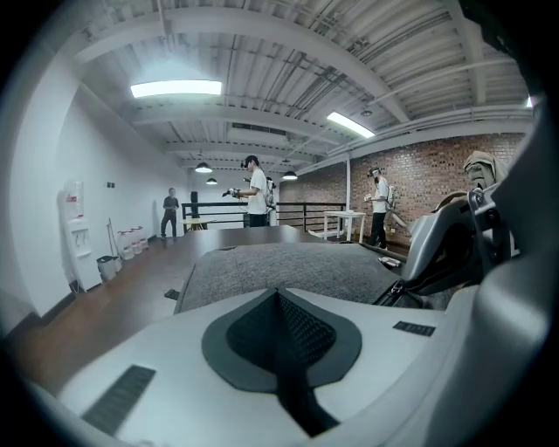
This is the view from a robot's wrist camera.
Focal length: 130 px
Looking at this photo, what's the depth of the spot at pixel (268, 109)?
2334 mm, roughly.
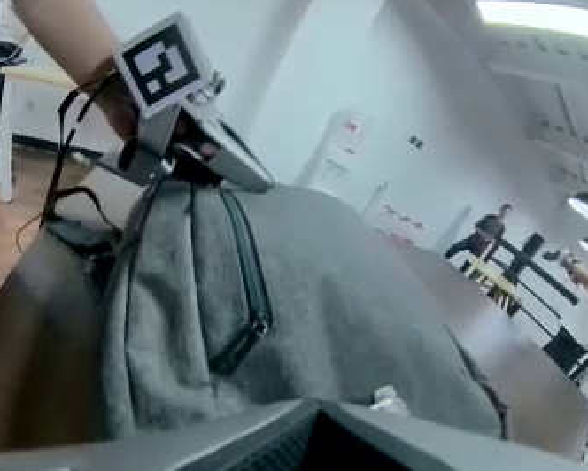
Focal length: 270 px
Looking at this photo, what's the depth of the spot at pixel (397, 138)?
2775 mm, roughly.
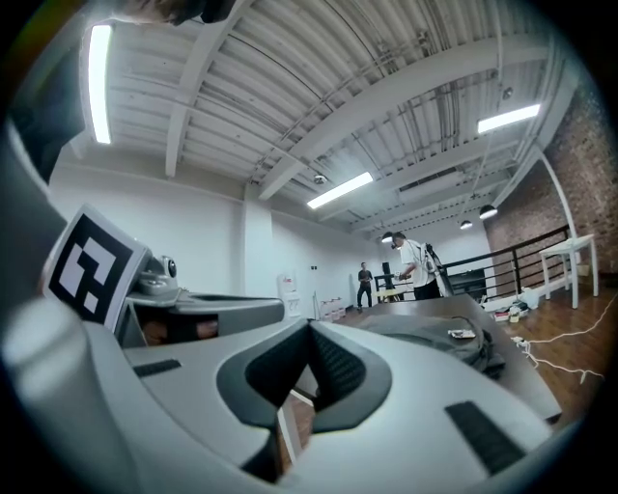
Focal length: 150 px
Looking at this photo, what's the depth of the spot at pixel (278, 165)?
2109 mm, roughly.
